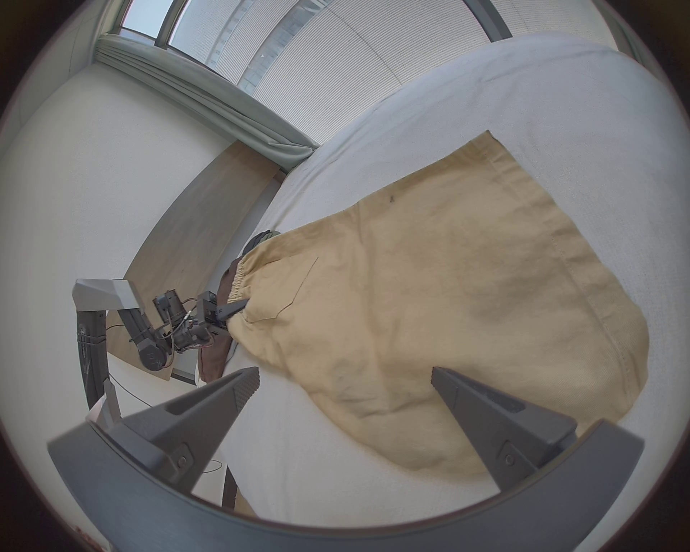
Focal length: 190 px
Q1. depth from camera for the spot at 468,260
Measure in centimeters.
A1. 12.4 centimeters.

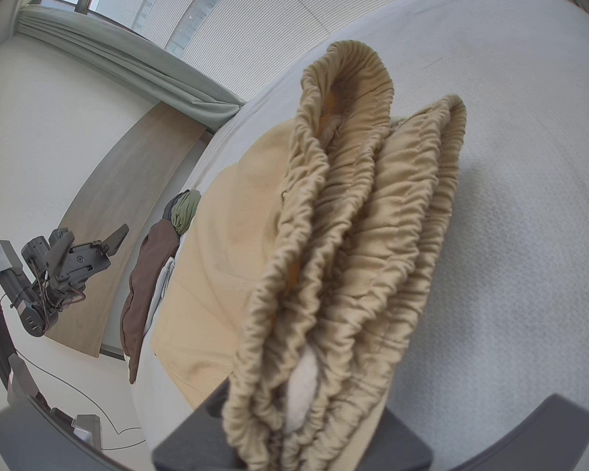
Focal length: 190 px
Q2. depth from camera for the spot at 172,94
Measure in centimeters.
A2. 90.2 centimeters.

